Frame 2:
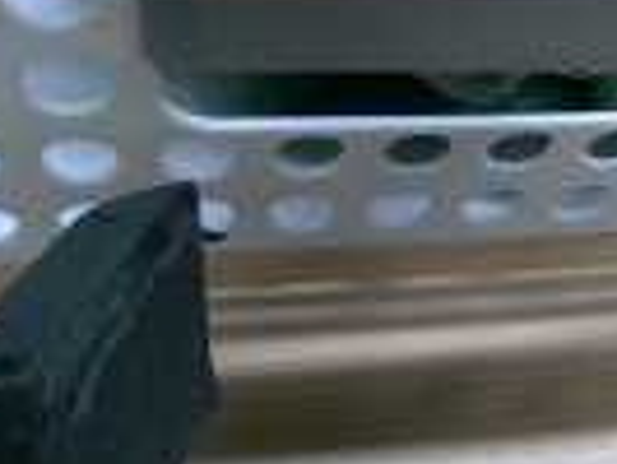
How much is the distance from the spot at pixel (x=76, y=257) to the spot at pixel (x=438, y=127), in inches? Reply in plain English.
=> roughly 2.2 inches
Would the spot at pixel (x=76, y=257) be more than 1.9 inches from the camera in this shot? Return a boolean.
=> true
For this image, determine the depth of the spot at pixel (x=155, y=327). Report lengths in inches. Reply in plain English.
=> Around 3.4 inches.
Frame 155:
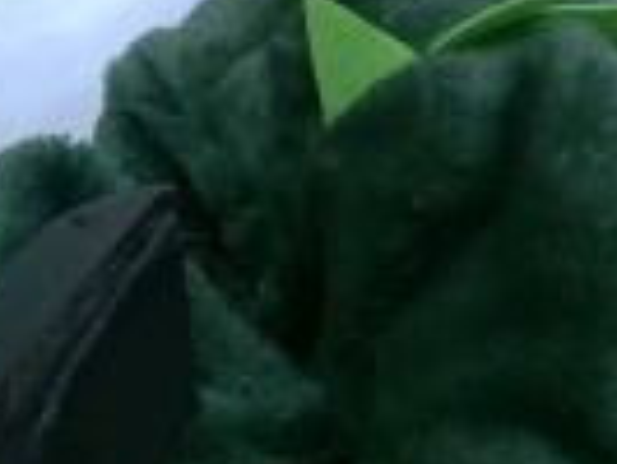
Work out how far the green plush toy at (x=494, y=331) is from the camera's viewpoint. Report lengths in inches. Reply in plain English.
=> I'd estimate 4.5 inches.
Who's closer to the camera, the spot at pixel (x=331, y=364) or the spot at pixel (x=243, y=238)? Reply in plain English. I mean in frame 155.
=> The spot at pixel (x=331, y=364) is closest.
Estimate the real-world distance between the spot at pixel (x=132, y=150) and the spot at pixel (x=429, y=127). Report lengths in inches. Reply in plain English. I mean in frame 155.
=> approx 3.4 inches
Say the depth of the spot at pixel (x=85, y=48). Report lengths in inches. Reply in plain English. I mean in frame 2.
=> About 4.2 inches.
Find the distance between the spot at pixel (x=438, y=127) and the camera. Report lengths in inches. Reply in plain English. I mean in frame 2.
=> 5.0 inches, roughly.
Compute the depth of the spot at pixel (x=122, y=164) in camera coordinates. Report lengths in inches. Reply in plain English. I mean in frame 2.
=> It's about 4.9 inches away.
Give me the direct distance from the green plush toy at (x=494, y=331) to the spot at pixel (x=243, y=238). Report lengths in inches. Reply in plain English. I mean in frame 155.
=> Straight line: 3.1 inches.
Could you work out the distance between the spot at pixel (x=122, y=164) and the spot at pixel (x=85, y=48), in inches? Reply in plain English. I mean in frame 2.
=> Close to 0.9 inches.
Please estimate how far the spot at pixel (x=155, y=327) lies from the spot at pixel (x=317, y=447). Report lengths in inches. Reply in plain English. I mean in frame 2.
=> Around 2.5 inches, point to point.
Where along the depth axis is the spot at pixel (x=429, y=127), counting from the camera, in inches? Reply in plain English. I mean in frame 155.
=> Somewhere near 5.0 inches.
